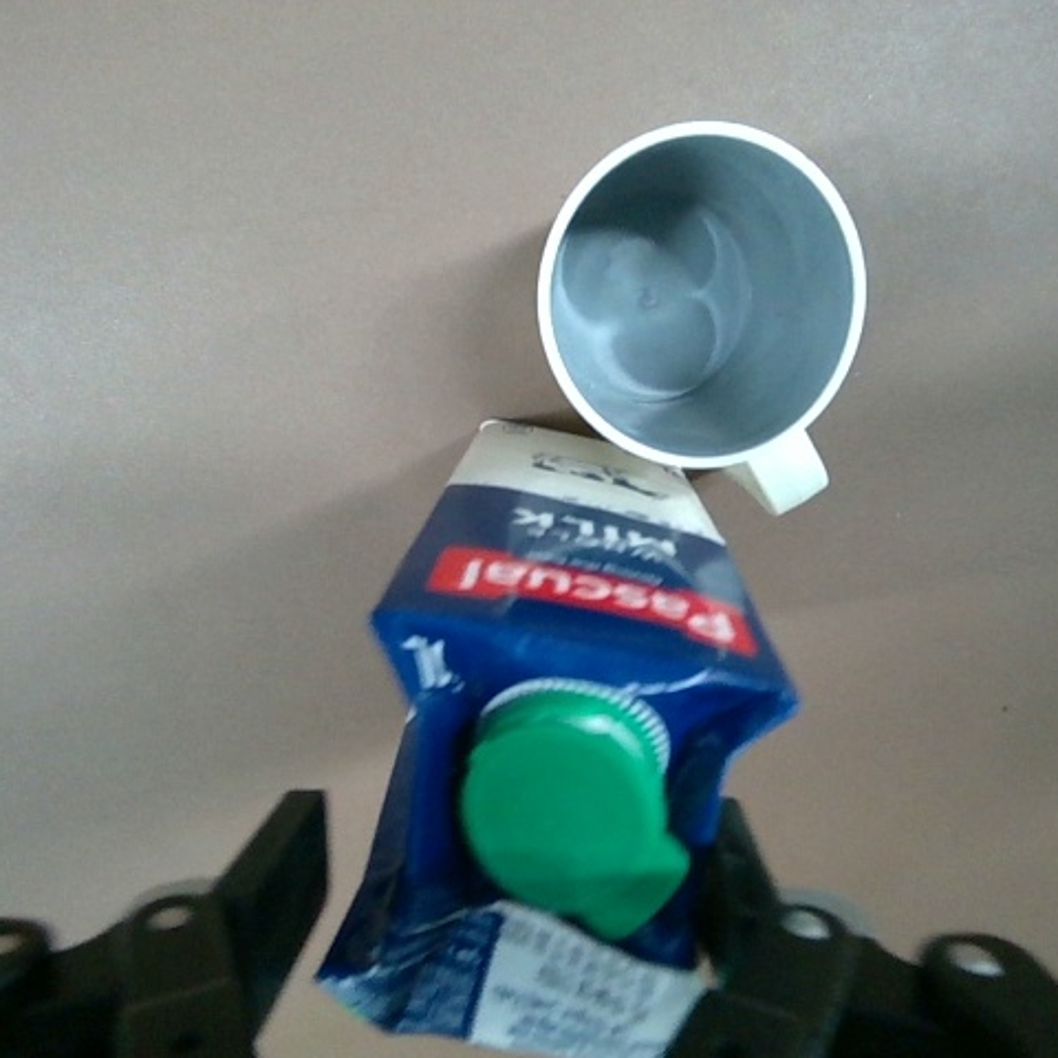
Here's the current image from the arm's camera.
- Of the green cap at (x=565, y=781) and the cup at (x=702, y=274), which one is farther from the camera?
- The cup is further away.
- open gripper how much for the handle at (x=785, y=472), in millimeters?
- About 22 mm, judging by the image.
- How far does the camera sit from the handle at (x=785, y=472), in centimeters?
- 23.5 cm from the camera.
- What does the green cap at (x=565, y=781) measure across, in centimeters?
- It measures about 3.6 cm.
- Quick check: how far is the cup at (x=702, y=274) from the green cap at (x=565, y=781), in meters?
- The distance is about 0.219 m.
